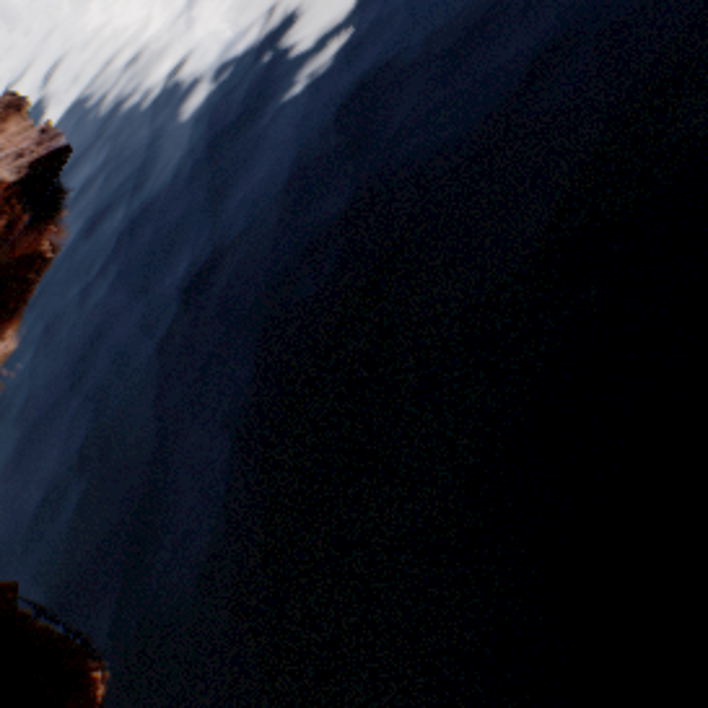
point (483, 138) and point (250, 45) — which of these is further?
point (250, 45)

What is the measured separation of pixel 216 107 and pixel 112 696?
2416 centimetres

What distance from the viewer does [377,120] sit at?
1060 inches

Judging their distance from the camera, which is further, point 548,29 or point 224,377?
point 224,377

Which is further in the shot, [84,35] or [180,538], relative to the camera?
[84,35]

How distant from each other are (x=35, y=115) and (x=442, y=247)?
47.4m

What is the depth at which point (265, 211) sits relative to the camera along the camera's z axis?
29.0 meters

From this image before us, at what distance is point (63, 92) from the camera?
5816 cm

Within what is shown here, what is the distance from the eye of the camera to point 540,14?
920 inches

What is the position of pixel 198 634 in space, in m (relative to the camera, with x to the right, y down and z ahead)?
(-3.18, 5.86, 20.75)

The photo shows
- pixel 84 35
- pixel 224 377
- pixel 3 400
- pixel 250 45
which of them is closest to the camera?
pixel 224 377

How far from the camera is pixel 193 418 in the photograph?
83.4ft

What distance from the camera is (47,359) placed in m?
34.9

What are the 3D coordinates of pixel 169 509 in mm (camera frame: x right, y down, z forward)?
(-4539, 3717, 23964)

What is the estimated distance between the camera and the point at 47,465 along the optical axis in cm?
3015

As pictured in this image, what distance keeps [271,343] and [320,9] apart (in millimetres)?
18541

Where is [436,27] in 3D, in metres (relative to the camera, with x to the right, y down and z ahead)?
(2.86, -11.46, 27.38)

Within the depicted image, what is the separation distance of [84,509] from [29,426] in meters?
7.02

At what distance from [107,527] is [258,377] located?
586 centimetres

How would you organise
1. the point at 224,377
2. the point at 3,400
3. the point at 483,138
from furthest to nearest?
the point at 3,400 > the point at 224,377 > the point at 483,138

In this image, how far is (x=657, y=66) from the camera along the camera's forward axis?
61.3 ft

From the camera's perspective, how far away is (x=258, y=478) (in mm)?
21898

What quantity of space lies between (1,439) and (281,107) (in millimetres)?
15794
